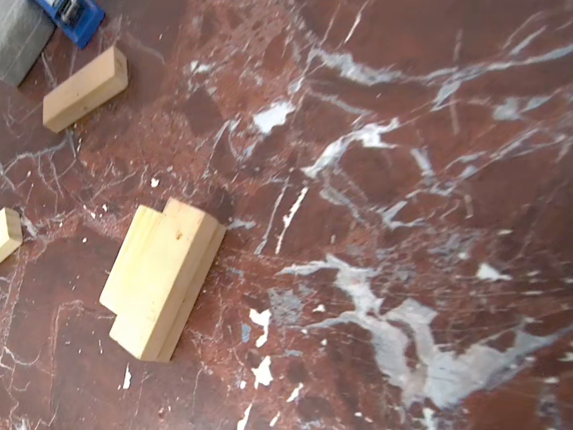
Is it more than 9 cm from the camera to the spot at (406, 341)?
A. Yes
B. No
=> A.
hey which is further back, the spot at (393, 346) or the spot at (466, 18)
A. the spot at (393, 346)
B. the spot at (466, 18)
=> B.
how far away is the spot at (287, 325) from the camera in this shot
A. 5 cm
B. 10 cm
C. 20 cm
D. 40 cm
=> C.
distance from the spot at (406, 341) to the spot at (248, 264)?
A. 8 cm
B. 4 cm
C. 2 cm
=> A.
Could you work out the distance between the spot at (240, 315) and the spot at (393, 346)?
A. 69 cm
B. 7 cm
C. 15 cm
D. 32 cm
=> B.
Less than 10 cm between the lens and the spot at (248, 264)?
A. Yes
B. No
=> B.
